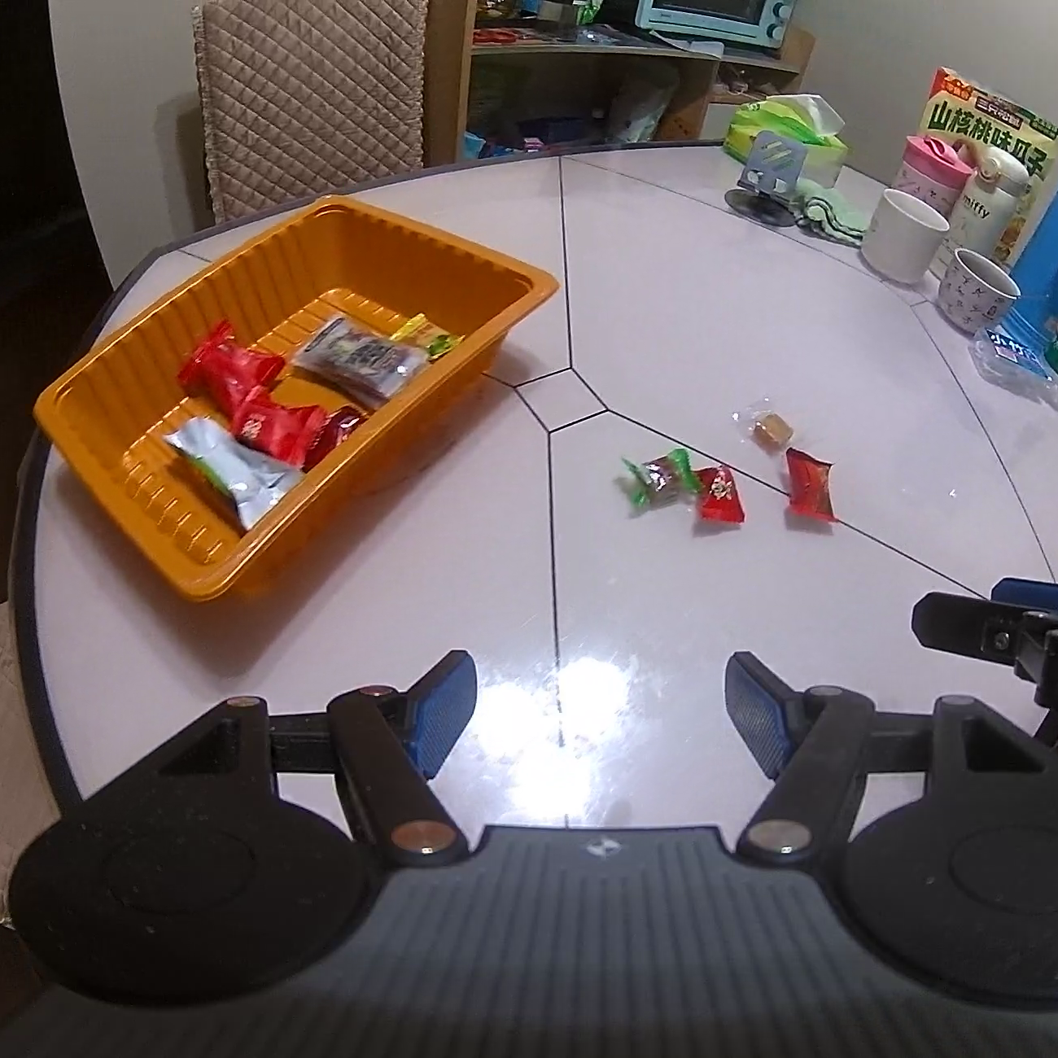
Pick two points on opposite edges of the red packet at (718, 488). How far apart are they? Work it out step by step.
Real size ≈ 3.1 cm
Edges: (716, 467), (722, 521)
Size in the image = √((722 - 716)² + (521 - 467)²) = 54 px
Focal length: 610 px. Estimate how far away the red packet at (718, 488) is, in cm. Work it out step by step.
Depth = focal length × real size / size in the image = 610 × 3.1 / 54 = 35.0 cm
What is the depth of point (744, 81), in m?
1.21
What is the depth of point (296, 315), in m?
0.39
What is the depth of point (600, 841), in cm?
6.0
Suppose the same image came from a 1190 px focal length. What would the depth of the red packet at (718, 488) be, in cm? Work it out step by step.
Depth = focal length × real size / size in the image = 1190 × 3.1 / 54 = 68.3 cm
